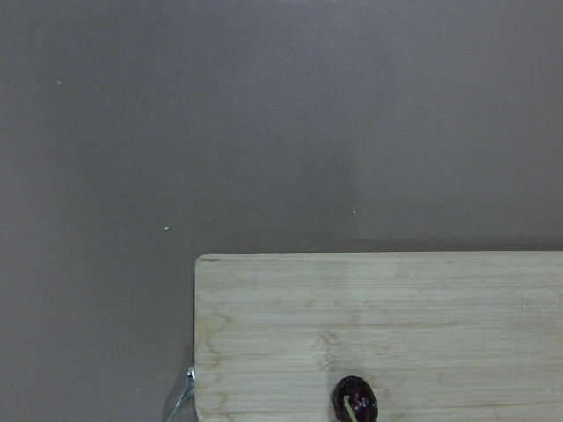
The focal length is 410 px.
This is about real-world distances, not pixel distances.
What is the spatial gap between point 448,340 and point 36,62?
28.2 centimetres

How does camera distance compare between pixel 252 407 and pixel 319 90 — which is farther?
pixel 319 90

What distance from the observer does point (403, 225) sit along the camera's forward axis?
0.811ft

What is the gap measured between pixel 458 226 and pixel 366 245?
0.059 metres

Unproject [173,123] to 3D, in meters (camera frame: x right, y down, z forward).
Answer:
(-0.063, -0.050, 0.237)

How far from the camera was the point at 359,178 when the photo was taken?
9.65 inches

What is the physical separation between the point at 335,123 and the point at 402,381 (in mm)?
153

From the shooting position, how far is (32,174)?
0.759ft

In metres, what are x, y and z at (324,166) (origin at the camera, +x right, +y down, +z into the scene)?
(0.025, -0.026, 0.244)

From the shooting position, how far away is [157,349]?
236 mm

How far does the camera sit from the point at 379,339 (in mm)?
227

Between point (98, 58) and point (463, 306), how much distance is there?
0.828ft

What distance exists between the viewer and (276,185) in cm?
24.2

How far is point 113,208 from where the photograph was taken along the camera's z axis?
0.235 m

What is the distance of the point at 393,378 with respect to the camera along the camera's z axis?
0.227 metres

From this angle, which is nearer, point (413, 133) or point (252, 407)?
point (252, 407)

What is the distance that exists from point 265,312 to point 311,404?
0.057 meters

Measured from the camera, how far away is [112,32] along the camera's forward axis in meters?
0.234

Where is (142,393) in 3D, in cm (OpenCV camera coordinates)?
(-8.1, 10.7, 23.6)

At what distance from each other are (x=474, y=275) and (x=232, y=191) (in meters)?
0.147
